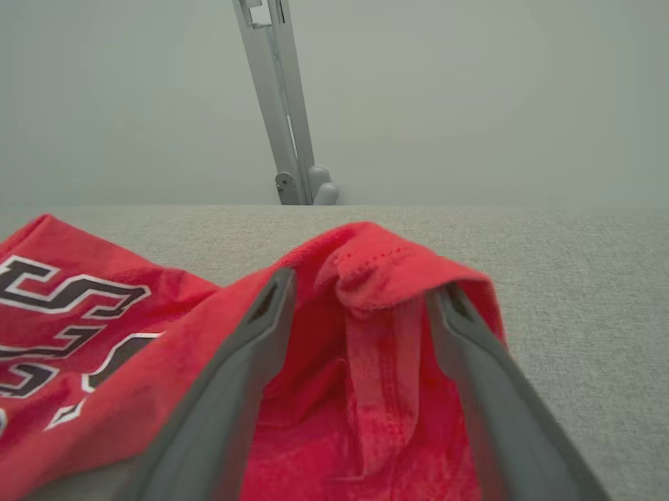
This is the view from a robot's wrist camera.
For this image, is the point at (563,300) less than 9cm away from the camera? No.
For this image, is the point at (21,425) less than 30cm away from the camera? Yes.
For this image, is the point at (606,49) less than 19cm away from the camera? No.
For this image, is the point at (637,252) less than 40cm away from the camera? Yes.
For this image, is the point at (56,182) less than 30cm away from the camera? No.
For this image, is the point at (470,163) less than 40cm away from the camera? No.
